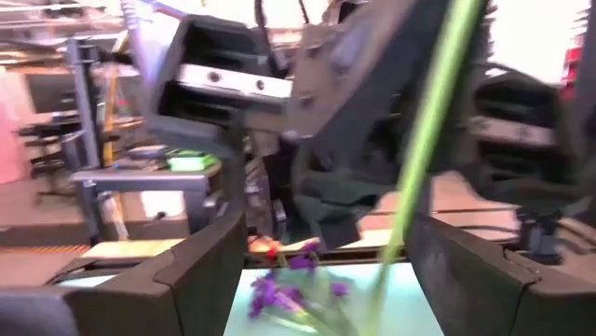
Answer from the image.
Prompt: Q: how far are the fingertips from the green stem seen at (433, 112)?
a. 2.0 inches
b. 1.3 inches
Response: a. 2.0 inches

